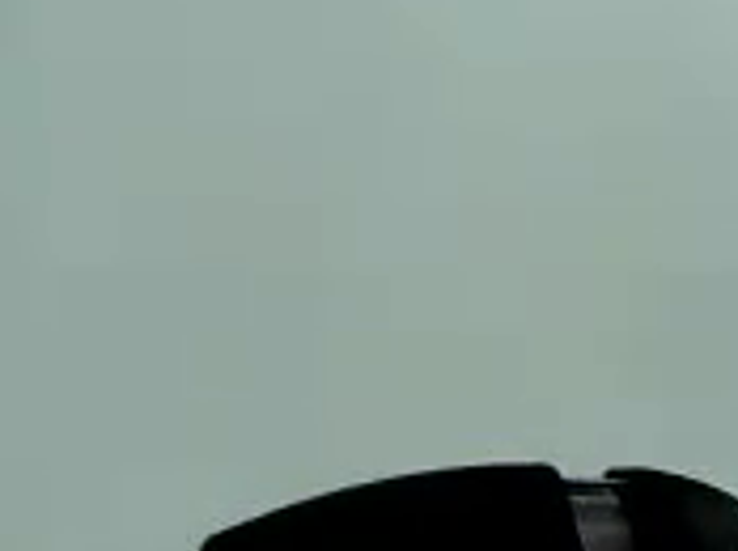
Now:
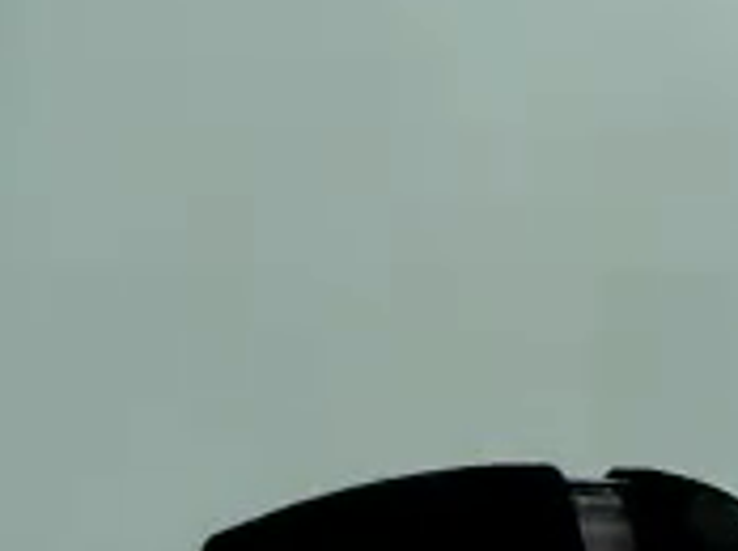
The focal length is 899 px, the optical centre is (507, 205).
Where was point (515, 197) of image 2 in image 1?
[519, 192]
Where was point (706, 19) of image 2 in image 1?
[712, 11]
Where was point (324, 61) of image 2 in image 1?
[327, 58]
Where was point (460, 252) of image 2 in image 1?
[463, 249]
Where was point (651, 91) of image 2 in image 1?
[656, 84]
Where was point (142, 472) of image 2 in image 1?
[144, 473]
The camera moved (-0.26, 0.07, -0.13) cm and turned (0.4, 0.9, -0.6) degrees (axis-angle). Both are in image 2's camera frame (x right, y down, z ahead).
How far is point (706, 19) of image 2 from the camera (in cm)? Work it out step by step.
Match in image 1: (712, 11)
Lens distortion: too large to triangulate
Estimated depth ≈ 35.9 cm
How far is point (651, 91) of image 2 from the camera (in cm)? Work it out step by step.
Match in image 1: (656, 84)
Lens distortion: small
With the camera's turn undone = (656, 84) rotated by (-0.4, -0.9, 0.6) degrees = (643, 92)
Parallax in x = 643 − 651 = -8 px, too small to triangulate
Estimated depth ≈ 30.7 cm
